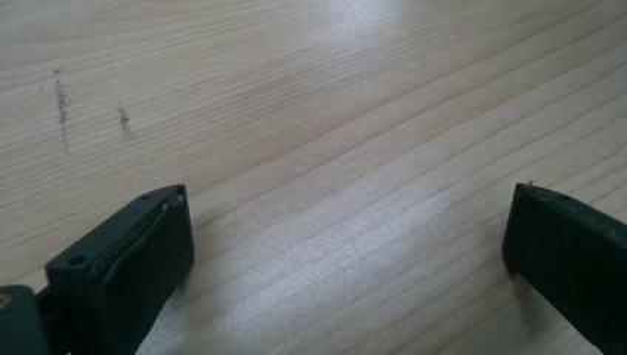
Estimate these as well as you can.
Is pixel <302, 272> or is pixel <460, 40> the farther one from the camera?
Answer: pixel <460, 40>
Quick one: pixel <99, 163> or pixel <502, 61>, which is farther out from the camera?
Answer: pixel <502, 61>
What's the distance to pixel <555, 164> from the camera position (centimeters)? Just the number.
Answer: 11.8
Say how far pixel <460, 40> is from pixel <302, 272>. Report lengths in centimeters. Just the number.
Answer: 12.3
